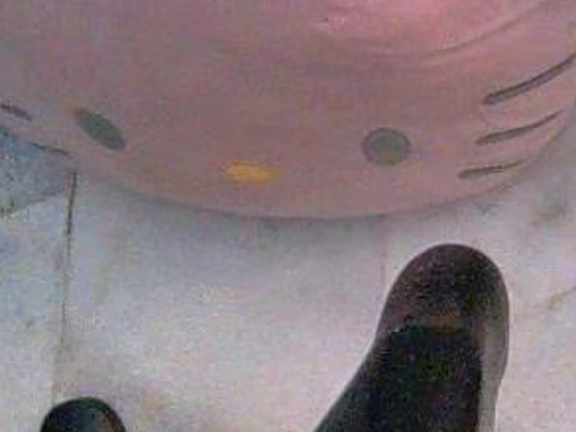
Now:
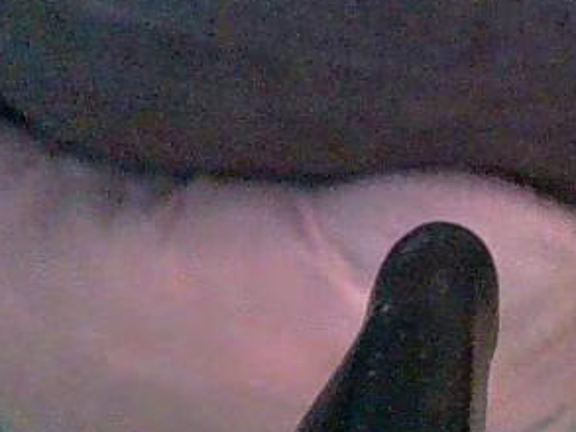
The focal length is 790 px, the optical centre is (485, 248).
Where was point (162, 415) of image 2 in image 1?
[180, 28]
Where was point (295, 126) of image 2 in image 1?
out of view
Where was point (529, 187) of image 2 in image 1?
out of view
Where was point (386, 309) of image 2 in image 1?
on the gripper
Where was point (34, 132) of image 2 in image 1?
out of view
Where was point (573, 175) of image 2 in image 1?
out of view
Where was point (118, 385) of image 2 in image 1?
out of view
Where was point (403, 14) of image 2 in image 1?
out of view
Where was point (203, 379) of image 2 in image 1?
out of view
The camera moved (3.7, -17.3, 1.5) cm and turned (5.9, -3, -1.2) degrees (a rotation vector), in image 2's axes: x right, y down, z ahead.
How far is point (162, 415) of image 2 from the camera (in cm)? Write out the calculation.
In image 1: (180, 28)
Lens distortion: small
With the camera's turn undone = (180, 28) rotated by (-5.9, 3, 1.2) degrees = (237, 111)
Parallax in y = 111 − 415 = -304 px
Pixels from centre = 111 − 248 = -137 px
Depth = (focal length × move down − pixels from centre × move ahead) / parallax = (790 × (-17.3) − (-137) × 1.5) / (-304) = (-13667 − (-205.5)) / (-304) = -13461.5 / (-304) = 44.3 cm
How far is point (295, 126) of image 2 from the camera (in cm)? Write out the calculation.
In image 1: out of view, so can't triangulate
Depth ≈ 33.2 cm
